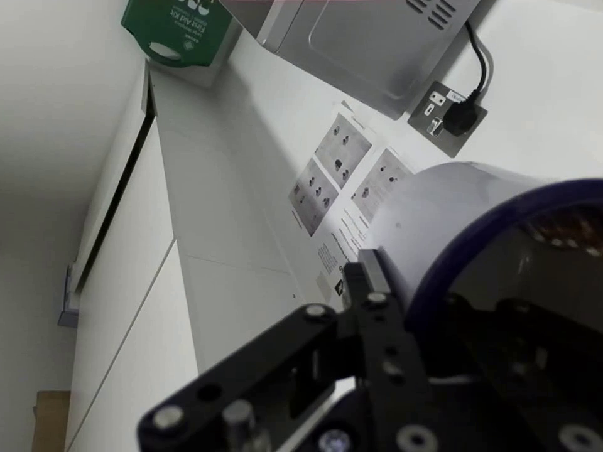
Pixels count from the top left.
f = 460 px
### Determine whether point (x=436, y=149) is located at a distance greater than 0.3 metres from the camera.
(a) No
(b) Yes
(b)

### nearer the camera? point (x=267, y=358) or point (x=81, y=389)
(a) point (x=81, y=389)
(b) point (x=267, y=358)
(b)

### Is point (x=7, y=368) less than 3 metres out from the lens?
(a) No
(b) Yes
(b)

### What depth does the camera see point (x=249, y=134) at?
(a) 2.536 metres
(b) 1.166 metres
(b)

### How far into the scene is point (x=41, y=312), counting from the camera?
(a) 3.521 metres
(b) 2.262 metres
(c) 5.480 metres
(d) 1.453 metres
(d)

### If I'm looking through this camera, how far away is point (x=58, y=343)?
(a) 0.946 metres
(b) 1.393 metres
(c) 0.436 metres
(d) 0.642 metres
(b)

